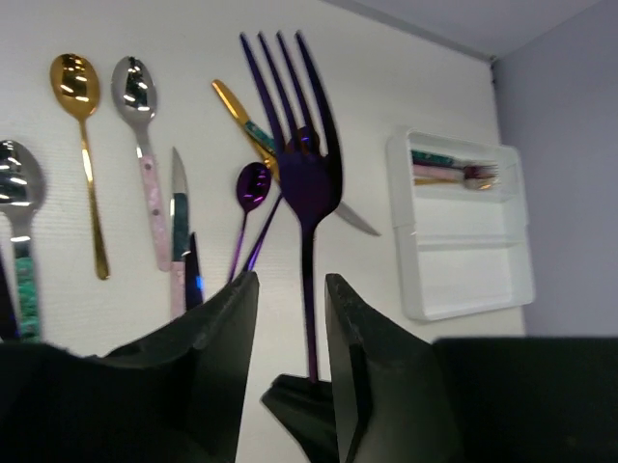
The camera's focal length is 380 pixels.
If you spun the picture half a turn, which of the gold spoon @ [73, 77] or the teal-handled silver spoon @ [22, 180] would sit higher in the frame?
The teal-handled silver spoon
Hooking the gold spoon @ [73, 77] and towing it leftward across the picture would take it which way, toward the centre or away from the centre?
Away from the centre
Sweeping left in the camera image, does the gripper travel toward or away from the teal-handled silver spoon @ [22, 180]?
Toward
